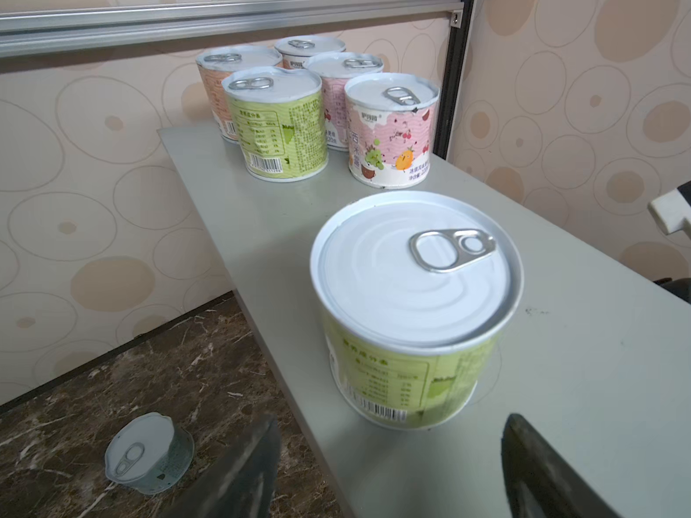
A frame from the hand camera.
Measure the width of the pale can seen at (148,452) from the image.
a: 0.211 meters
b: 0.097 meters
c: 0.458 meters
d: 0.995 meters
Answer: b
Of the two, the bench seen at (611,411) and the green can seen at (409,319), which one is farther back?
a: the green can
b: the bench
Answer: b
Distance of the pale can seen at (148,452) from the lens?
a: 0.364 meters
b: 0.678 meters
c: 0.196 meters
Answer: a
